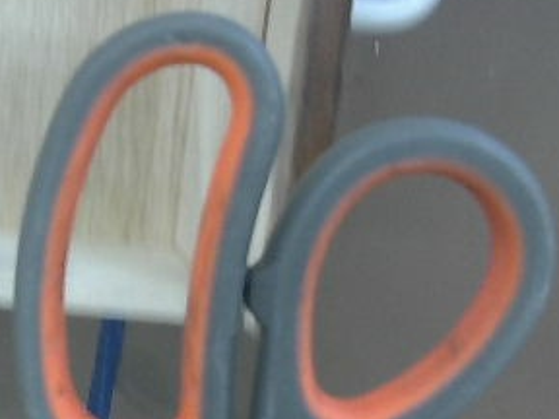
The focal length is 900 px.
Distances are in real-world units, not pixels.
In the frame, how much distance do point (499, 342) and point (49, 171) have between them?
0.075m

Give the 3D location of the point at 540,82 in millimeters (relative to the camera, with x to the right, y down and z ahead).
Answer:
(102, -50, 379)

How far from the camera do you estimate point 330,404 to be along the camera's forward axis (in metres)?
0.141

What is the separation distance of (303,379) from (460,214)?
9.96 inches

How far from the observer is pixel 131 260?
0.225 m

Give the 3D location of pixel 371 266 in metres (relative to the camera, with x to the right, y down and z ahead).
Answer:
(0.037, 0.024, 0.378)

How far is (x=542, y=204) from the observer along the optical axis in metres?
0.148

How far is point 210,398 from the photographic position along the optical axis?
0.447 ft

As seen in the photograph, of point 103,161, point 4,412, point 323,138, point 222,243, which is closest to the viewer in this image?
point 222,243

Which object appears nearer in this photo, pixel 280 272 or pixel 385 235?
pixel 280 272

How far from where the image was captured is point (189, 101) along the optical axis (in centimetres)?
25.7

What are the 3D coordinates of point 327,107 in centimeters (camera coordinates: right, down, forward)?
(1.0, -2.2, 20.1)

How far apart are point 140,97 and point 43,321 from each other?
0.128 meters

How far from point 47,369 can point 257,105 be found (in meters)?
0.052

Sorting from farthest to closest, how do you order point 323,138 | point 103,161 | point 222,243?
point 103,161, point 323,138, point 222,243

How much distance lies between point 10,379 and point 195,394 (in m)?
0.250

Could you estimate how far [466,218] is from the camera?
381 millimetres

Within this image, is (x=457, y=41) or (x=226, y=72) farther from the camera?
(x=457, y=41)

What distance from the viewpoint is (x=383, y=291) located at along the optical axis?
380 mm

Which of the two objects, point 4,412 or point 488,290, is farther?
point 4,412

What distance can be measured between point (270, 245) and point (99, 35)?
5.17 inches

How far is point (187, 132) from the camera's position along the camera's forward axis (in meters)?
0.258

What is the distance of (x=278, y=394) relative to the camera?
0.137 metres
